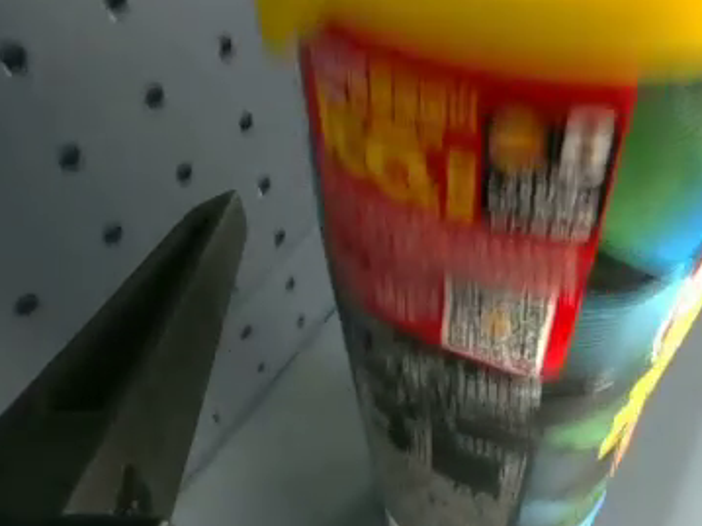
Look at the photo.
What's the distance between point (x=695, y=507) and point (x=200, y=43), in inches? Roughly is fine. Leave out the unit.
8
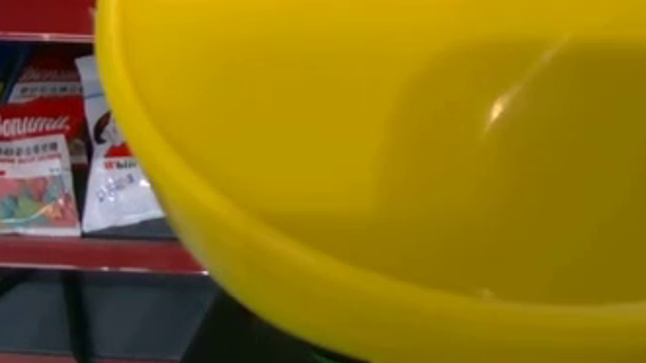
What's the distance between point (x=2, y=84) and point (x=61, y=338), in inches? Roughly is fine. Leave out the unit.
19
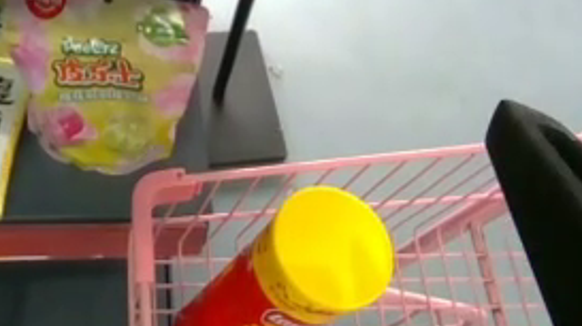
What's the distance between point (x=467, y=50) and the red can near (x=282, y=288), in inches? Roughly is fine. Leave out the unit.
53
